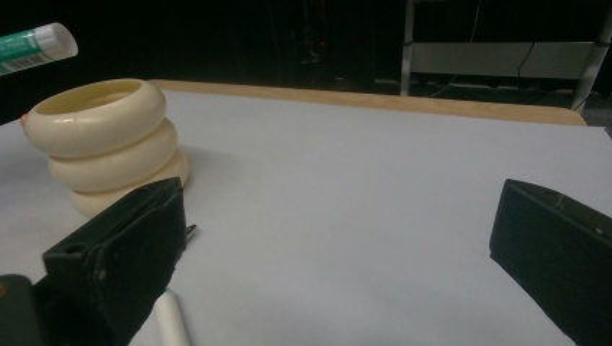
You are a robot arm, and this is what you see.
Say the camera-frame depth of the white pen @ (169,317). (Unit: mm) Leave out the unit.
177
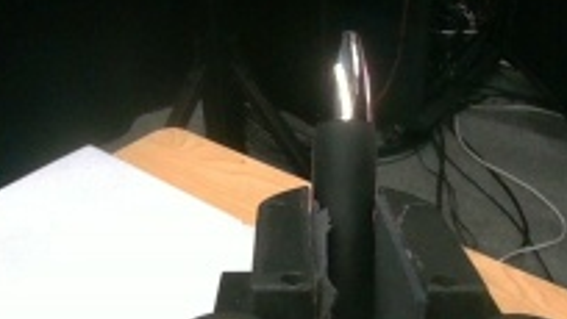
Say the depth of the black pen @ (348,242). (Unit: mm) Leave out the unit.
94
